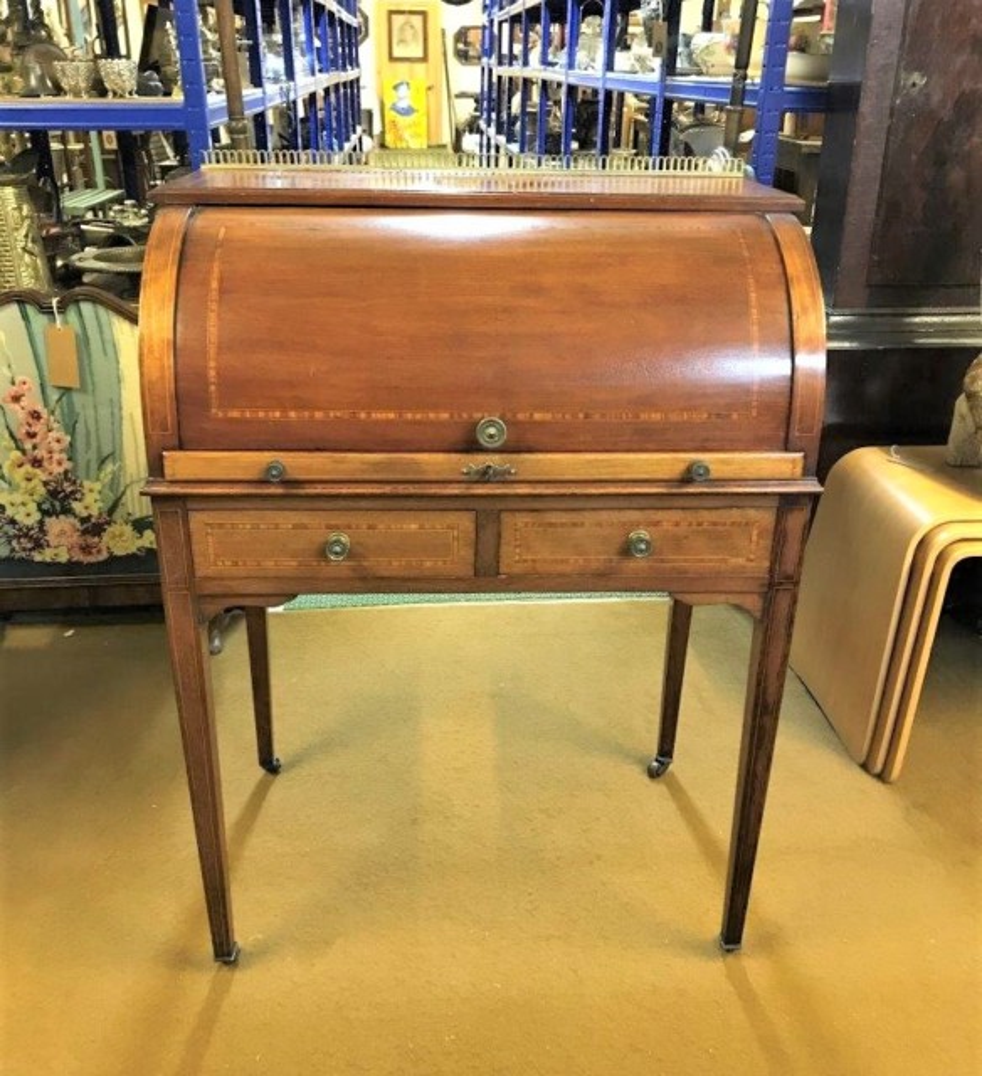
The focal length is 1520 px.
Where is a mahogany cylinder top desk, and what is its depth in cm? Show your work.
Pixel: (478, 417)
Endpoints: (148, 411), (821, 417)
Apparent size = √((821 - 148)² + (417 - 411)²) = 673 px
True size ≈ 76.4 cm
Depth = focal length × true size / apparent size = 1520 × 76.4 / 673 = 172.6 cm
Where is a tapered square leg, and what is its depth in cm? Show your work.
Pixel: (195, 723)
Endpoints: (168, 505), (226, 962)
Apparent size = √((226 - 168)² + (962 - 505)²) = 461 px
True size ≈ 55.7 cm
Depth = focal length × true size / apparent size = 1520 × 55.7 / 461 = 183.7 cm
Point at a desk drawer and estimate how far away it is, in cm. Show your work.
Pixel: (335, 543)
Endpoints: (194, 543), (473, 547)
Apparent size = √((473 - 194)² + (547 - 543)²) = 279 px
True size ≈ 32.4 cm
Depth = focal length × true size / apparent size = 1520 × 32.4 / 279 = 176.5 cm
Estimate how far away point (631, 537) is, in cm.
178.1
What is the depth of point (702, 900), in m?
2.121
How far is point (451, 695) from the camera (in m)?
2.605
